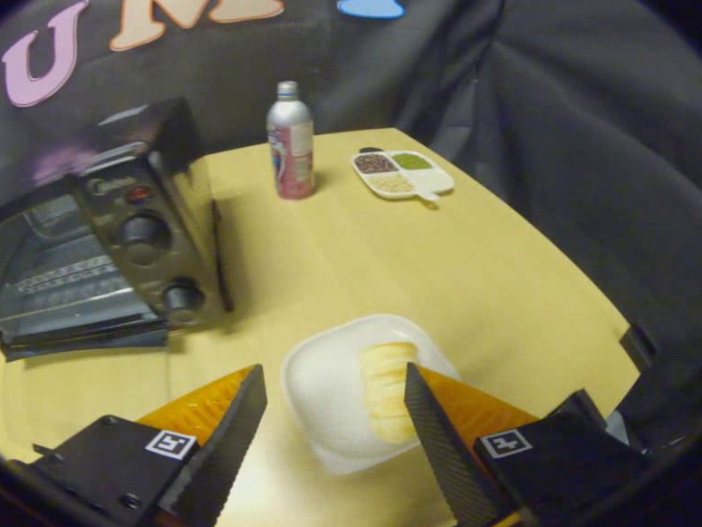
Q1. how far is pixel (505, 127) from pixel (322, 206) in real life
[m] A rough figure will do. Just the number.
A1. 0.59

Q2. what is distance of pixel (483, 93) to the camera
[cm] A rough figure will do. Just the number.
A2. 63

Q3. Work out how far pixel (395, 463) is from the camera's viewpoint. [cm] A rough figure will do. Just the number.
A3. 18

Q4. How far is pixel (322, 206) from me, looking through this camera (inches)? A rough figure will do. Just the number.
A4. 16

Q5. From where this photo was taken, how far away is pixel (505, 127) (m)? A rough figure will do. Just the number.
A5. 0.63

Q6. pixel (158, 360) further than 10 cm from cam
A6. yes

